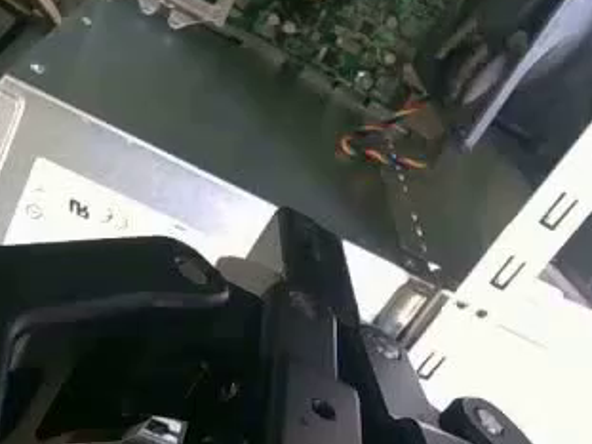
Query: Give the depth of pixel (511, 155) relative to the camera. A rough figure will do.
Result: about 23 centimeters
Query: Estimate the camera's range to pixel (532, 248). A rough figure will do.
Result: about 21 centimeters
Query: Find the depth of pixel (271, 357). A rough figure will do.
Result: about 10 centimeters
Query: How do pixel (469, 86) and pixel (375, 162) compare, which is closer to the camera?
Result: pixel (469, 86)
